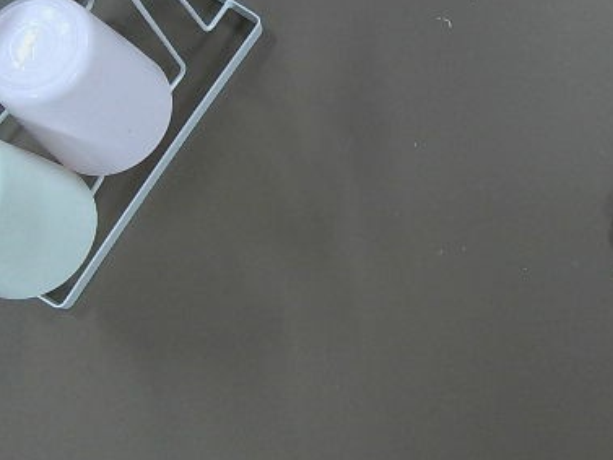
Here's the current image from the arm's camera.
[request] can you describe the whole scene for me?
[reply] it's a view of a plain grey-brown surface with a few tiny light specks on it. in the top left there's a white wire rack with two pale plastic cups, one pinkish-lavender and one pale green. most of the rest of the surface is empty.
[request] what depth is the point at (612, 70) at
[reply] Close to 20 inches.
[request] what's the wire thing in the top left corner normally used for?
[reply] holding or drying cups and dishes
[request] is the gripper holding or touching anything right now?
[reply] no gripper is visible, and nothing looks held
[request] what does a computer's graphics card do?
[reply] it handles the work of drawing images and video for the screen.
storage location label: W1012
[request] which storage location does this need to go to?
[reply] W1012
